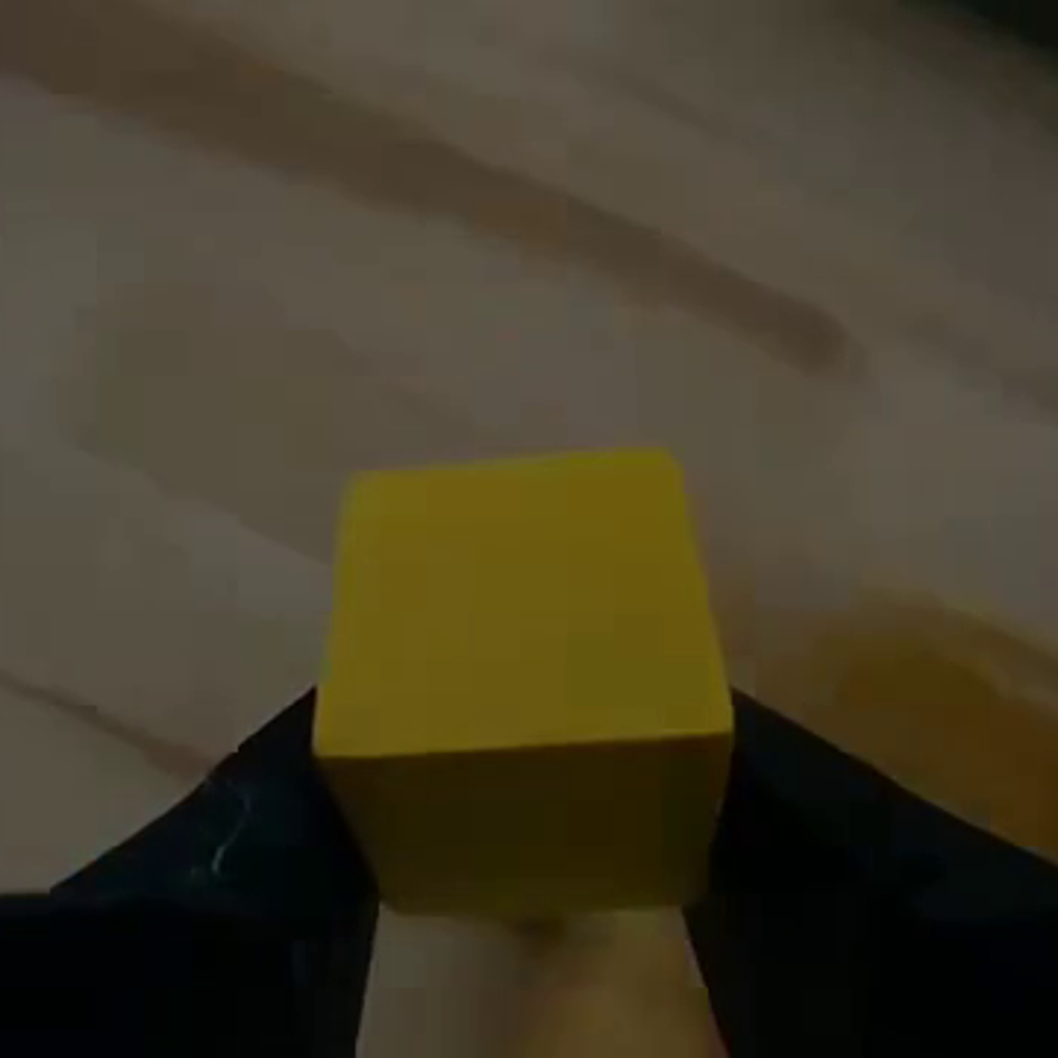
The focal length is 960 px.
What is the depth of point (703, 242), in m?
0.207
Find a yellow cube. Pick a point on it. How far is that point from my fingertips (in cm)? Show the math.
Where the fingertips would meet: at (529, 700), depth ~ 10.9 cm
Yellow cube: at (521, 706), depth ~ 7.3 cm
Forward = object depth - fingertip depth = 7.3 - 10.9 = -3.6 cm
Right of the fingertips ~ -0.4 cm
Down from the fingertips ~ -0.6 cm
Distance = sqrt(forward**2 + right**2 + down**2) = sqrt((-3.6)**2 + (-0.4)**2 + (-0.6)**2) = 3.7 cm
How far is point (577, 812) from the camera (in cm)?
7.8
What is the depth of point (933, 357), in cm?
20.8
